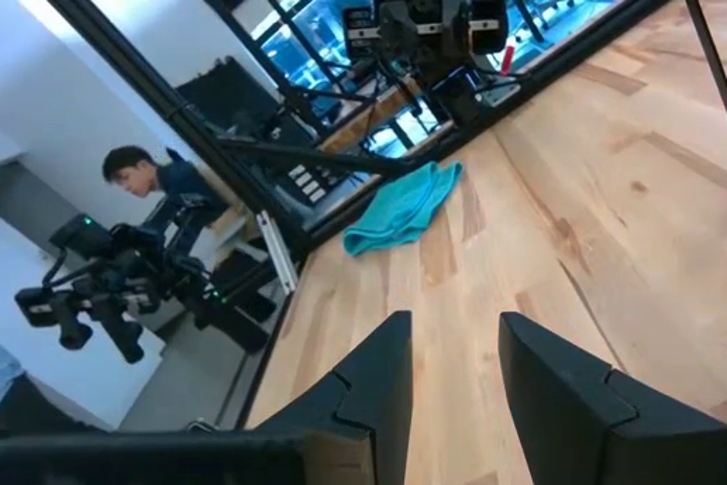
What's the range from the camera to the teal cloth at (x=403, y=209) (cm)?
62.6 centimeters.
